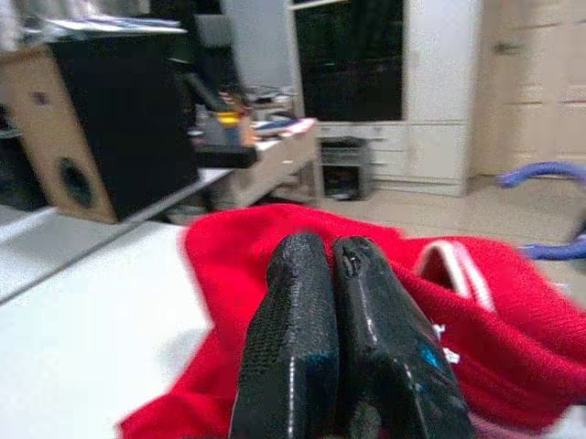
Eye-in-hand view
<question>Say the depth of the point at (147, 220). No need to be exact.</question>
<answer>75 centimeters</answer>
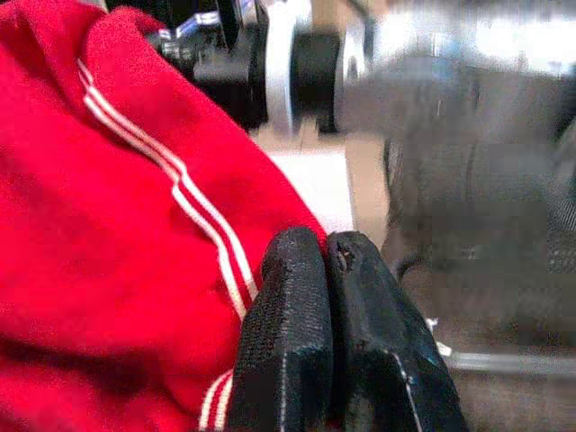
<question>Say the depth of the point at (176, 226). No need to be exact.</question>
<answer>12 centimeters</answer>
